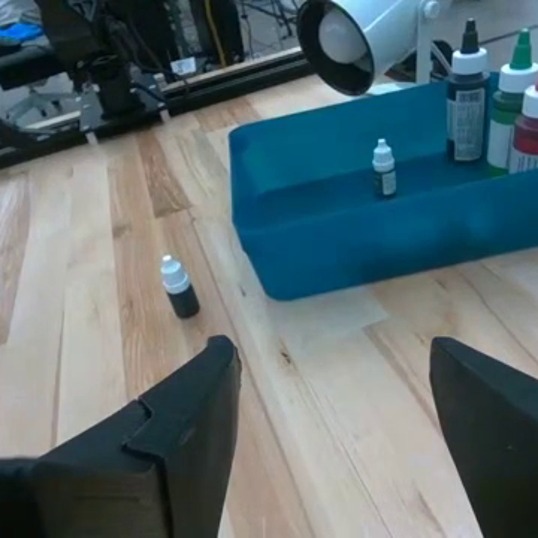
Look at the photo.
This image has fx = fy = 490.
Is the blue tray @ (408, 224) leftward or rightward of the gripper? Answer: right
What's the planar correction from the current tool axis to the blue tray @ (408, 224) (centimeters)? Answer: 6.6 centimeters right, 2.6 centimeters down
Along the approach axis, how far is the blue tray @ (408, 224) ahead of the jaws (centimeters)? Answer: 20.8 centimeters
